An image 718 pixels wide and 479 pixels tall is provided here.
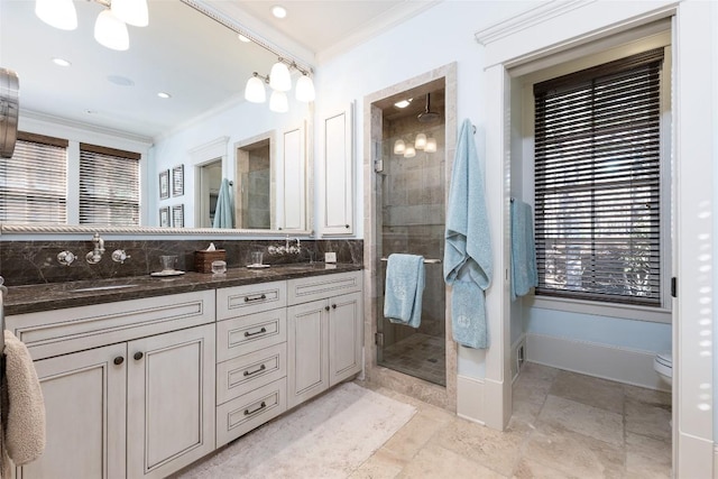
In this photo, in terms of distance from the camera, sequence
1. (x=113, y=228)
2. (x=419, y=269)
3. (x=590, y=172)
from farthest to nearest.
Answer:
(x=590, y=172) > (x=419, y=269) > (x=113, y=228)

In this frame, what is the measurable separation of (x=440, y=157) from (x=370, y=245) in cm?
87

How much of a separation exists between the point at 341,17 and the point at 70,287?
7.63 feet

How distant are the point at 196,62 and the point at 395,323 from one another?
232cm

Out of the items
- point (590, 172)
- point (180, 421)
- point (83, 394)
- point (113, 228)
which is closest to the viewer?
point (83, 394)

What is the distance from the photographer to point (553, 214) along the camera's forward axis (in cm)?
278

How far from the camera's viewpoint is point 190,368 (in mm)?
1433

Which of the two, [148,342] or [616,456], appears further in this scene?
[616,456]

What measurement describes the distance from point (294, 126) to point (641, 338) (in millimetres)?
3202

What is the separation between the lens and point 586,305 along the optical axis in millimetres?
2629

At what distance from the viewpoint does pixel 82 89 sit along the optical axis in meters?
1.62

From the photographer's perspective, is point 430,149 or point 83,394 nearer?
point 83,394

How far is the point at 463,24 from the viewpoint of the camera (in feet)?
6.42

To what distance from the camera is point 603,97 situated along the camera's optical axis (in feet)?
8.36

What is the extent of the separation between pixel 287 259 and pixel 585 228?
2499 mm

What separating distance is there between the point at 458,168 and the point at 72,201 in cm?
205

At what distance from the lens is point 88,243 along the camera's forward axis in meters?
1.57

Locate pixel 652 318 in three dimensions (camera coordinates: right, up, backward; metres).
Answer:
(2.22, -0.59, -2.36)

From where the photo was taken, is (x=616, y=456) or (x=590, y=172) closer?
(x=616, y=456)

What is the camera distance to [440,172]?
2395 mm

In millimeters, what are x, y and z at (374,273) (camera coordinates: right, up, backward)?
(119, -264, -2449)

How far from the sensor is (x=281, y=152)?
2555mm

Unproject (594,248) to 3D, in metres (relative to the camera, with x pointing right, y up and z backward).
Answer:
(1.95, -0.07, -2.60)
